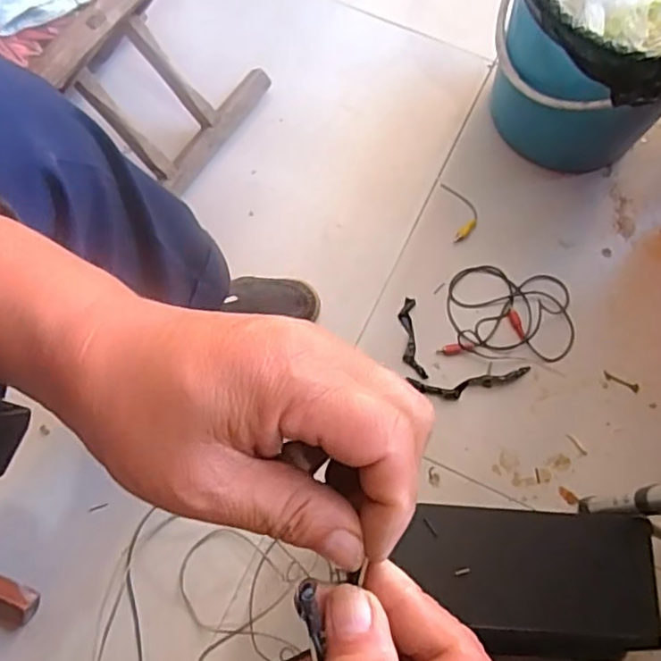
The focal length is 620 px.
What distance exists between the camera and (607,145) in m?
0.813

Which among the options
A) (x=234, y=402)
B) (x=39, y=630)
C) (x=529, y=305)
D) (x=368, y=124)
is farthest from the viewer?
(x=368, y=124)

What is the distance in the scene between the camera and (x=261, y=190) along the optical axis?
0.852 metres

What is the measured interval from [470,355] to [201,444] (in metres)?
0.618

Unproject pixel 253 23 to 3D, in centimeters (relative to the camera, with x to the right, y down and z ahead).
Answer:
(-11.7, -46.5, 94.4)

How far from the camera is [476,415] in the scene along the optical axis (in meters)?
0.754

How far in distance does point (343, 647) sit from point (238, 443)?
72mm

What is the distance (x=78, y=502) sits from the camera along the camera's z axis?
2.322 ft

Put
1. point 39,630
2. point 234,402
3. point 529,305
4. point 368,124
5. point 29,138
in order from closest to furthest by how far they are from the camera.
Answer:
point 234,402, point 29,138, point 39,630, point 529,305, point 368,124

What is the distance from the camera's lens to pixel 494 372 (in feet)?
2.518

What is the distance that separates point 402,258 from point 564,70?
285mm

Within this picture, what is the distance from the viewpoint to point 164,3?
94.2cm

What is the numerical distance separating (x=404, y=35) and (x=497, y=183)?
287 millimetres

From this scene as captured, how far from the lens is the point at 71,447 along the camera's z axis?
723 mm

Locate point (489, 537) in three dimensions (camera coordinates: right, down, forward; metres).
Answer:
(0.174, 0.227, 0.684)

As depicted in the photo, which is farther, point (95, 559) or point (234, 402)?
point (95, 559)

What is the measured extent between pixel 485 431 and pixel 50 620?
1.720ft

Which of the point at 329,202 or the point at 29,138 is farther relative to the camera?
the point at 329,202

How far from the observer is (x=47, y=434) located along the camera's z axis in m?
0.725

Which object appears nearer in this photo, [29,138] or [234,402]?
[234,402]

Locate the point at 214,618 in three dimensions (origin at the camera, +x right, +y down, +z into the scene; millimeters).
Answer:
(-124, 308, 666)

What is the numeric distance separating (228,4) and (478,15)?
378 millimetres

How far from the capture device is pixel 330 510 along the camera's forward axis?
0.208m
